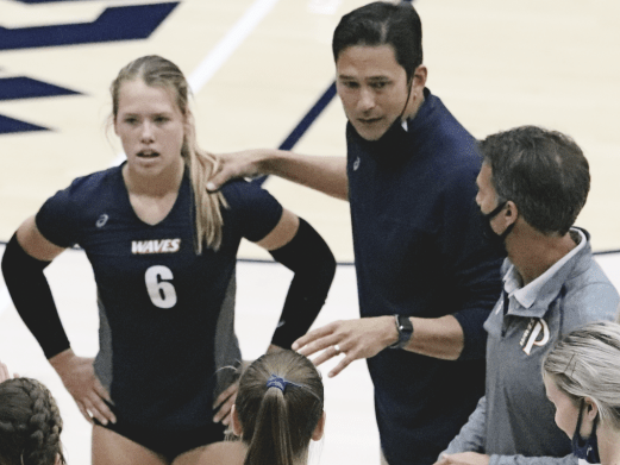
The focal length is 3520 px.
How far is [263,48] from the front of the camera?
940 inches

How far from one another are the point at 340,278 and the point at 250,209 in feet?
22.4

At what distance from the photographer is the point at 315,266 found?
11752 mm

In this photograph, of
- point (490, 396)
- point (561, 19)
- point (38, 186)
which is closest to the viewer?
point (490, 396)

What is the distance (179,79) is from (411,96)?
2.43ft

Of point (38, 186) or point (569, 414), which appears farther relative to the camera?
point (38, 186)

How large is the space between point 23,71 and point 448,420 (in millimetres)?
12419

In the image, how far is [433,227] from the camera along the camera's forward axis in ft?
35.9

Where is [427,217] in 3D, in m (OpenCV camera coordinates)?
(0.36, -0.05, 10.92)

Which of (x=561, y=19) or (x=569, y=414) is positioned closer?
(x=569, y=414)

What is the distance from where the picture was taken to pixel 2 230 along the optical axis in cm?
1913

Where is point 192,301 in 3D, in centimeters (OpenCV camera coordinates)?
(-37, 22, 1113)

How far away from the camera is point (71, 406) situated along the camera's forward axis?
1609 centimetres

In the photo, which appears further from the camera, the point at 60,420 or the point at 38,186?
the point at 38,186

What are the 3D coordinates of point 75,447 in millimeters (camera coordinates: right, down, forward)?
(-1022, 939, 15349)

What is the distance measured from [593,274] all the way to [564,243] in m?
0.12

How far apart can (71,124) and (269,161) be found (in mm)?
10311

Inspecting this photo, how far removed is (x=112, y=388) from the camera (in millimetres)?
11348

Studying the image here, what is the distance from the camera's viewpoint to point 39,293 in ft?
38.9

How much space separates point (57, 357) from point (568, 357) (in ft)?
12.3

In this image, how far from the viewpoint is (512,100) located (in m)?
22.1

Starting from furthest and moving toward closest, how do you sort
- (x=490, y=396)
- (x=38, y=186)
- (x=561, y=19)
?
(x=561, y=19), (x=38, y=186), (x=490, y=396)

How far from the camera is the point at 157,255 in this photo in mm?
11040
